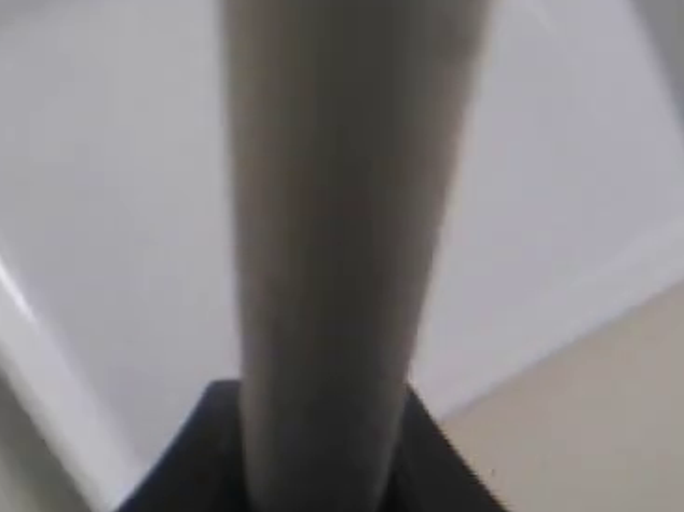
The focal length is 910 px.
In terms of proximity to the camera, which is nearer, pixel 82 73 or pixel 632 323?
pixel 82 73

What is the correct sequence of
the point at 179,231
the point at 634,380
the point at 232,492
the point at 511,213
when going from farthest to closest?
the point at 634,380
the point at 511,213
the point at 179,231
the point at 232,492

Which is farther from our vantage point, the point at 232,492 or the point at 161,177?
the point at 161,177

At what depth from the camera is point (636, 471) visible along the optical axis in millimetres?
350

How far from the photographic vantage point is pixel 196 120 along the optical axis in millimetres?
282

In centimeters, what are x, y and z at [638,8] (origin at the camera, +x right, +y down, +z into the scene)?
(10.0, -8.4, 31.1)

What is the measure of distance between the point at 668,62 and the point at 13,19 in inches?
8.45

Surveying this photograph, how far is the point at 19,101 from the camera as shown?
26.8 centimetres

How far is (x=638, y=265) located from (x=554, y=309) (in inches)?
1.34

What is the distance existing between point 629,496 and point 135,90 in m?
0.232

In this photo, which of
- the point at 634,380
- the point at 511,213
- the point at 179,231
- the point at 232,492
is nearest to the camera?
the point at 232,492

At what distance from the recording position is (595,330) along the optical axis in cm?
33.4

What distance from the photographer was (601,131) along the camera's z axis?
31.8 cm

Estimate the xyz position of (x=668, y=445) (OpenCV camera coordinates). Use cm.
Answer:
(12.1, 7.0, 35.2)

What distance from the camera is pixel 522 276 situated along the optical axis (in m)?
0.321

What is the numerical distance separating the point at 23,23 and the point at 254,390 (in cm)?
22.0

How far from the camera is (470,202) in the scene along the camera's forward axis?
31.1 centimetres

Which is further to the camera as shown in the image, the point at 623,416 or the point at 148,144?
the point at 623,416

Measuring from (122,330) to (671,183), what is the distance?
19.6cm

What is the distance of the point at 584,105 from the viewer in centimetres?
31.4

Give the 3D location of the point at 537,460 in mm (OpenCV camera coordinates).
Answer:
(70, 73, 339)

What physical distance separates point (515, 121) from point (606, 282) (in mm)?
66

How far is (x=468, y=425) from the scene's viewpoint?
1.081 ft
